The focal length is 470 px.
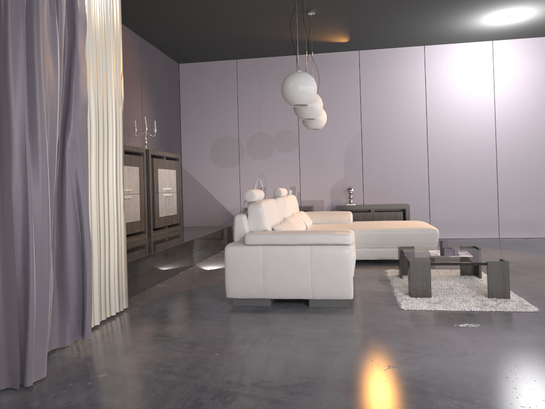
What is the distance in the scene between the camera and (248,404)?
190cm

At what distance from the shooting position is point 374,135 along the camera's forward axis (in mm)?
7443

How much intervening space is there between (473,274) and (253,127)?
4.43 metres

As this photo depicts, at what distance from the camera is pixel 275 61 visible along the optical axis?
7.71 metres

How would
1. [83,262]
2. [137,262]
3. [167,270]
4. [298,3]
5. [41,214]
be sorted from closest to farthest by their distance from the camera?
[41,214] < [83,262] < [137,262] < [167,270] < [298,3]

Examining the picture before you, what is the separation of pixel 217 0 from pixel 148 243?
2.82m

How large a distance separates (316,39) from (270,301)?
454 centimetres

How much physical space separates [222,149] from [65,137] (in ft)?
17.2

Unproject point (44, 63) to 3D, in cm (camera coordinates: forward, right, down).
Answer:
(234, -113, -58)

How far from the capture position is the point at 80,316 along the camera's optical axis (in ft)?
8.68

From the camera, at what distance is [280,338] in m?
2.72

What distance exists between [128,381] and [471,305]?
2.31 m

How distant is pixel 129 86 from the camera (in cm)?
615

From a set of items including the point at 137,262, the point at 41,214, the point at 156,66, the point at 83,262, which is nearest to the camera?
the point at 41,214

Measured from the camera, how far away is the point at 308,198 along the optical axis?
25.0 feet

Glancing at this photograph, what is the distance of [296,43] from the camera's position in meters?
7.05

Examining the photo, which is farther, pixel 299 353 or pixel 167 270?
pixel 167 270

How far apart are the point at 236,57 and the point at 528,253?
200 inches

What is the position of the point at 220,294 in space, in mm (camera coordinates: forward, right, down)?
(3893, -433, 933)

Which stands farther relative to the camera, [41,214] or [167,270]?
[167,270]

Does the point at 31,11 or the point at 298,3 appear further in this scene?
the point at 298,3

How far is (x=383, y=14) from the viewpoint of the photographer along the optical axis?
19.5 ft

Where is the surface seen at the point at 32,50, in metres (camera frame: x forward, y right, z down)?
(2.25, -1.15, -0.62)
